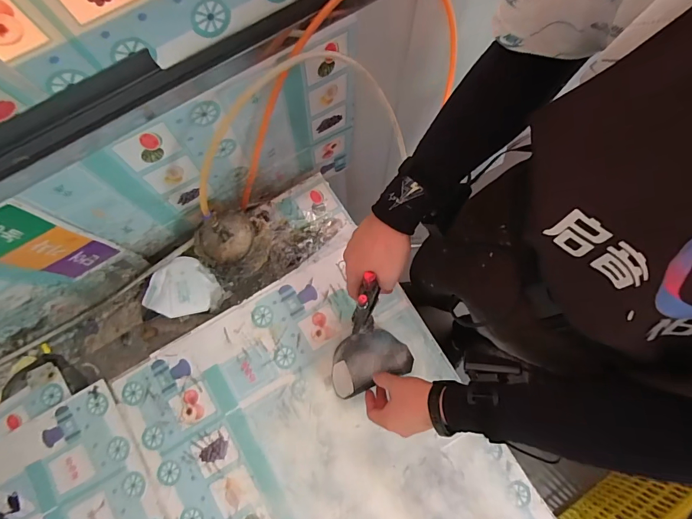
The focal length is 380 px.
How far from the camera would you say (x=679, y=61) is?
0.656 feet

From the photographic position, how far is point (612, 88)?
9.28 inches

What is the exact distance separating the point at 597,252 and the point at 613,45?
144 mm

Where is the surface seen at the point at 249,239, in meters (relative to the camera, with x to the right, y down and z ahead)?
(-0.155, -0.032, 0.609)

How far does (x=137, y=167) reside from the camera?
0.496 metres

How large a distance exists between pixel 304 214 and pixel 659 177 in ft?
1.905

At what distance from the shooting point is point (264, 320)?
698mm

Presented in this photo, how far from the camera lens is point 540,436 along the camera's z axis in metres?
0.422

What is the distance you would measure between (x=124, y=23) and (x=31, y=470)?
29.18 inches

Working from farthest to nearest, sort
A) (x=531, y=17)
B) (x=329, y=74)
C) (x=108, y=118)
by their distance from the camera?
(x=329, y=74) → (x=108, y=118) → (x=531, y=17)

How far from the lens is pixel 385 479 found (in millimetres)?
631

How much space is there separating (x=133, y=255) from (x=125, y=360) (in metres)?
0.192

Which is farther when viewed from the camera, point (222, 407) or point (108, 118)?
point (222, 407)

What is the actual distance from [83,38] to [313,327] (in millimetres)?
511

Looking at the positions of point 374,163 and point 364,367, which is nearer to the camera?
point 364,367

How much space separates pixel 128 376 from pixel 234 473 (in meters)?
0.253

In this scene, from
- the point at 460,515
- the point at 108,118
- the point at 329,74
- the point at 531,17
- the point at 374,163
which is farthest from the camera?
the point at 374,163

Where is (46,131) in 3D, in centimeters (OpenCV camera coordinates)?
(-30.5, -13.0, 38.7)

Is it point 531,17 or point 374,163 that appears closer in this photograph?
point 531,17

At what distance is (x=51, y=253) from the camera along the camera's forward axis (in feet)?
1.768

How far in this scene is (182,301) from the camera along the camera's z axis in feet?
2.249

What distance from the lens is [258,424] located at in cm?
66.1

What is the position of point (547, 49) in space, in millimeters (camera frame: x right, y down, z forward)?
(178, -186, 336)
